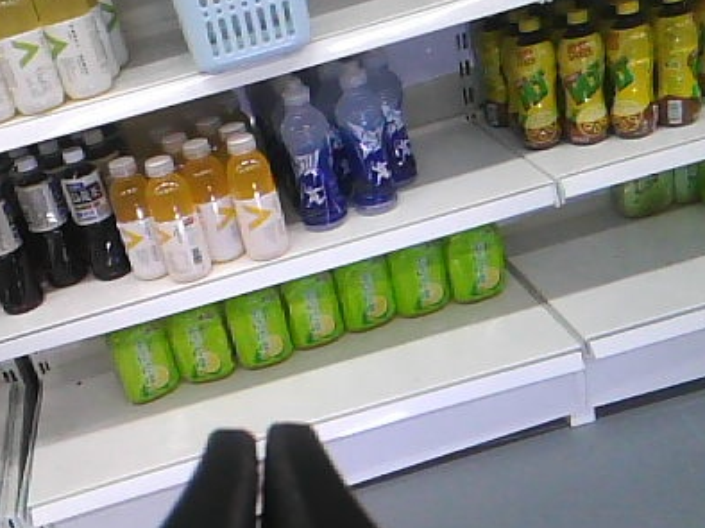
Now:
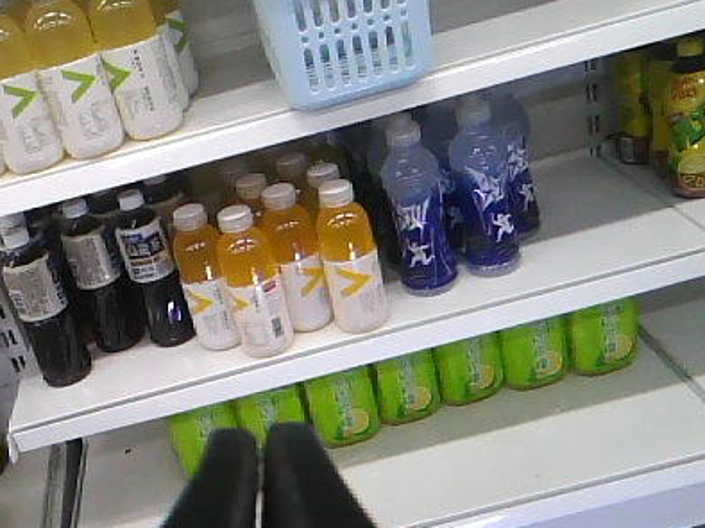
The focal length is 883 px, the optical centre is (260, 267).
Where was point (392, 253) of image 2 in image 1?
[293, 198]
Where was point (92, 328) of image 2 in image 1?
[43, 269]
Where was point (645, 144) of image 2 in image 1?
[505, 108]
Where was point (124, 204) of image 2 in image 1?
[67, 159]
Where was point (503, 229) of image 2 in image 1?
[381, 175]
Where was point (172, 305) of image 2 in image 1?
[110, 244]
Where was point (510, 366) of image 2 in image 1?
[400, 296]
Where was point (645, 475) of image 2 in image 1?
[502, 374]
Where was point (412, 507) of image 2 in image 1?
[319, 406]
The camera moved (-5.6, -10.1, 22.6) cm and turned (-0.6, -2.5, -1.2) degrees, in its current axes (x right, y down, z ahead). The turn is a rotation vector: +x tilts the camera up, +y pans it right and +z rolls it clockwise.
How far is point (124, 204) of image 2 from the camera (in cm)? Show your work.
In image 1: (67, 159)
Lens distortion: small
Without the rotation = (67, 159) rotated by (0.6, 2.5, 1.2) degrees = (109, 147)
Parallax in y = 147 - 204 = -57 px
Pixels from centre = 147 - 267 = -120 px
Depth = (focal length × move down - pixels from centre × move ahead) / parallax = (883 × (-10.1) - (-120) × 22.6) / (-57) = (-8918.3 - (-2712)) / (-57) = -6206.3 / (-57) = 108.9 cm
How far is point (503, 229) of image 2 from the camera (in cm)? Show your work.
In image 1: (381, 175)
Lens distortion: small
Without the rotation = (381, 175) rotated by (0.6, 2.5, 1.2) degrees = (423, 168)
Parallax in x = 423 - 503 = -80 px
Pixels from centre = 423 - 260 = 163 px
Depth = (focal length × move right - pixels from centre × move ahead) / parallax = (883 × (-5.6) - 163 × 22.6) / (-80) = (-4944.8 - 3683.8) / (-80) = -8628.6 / (-80) = 107.9 cm
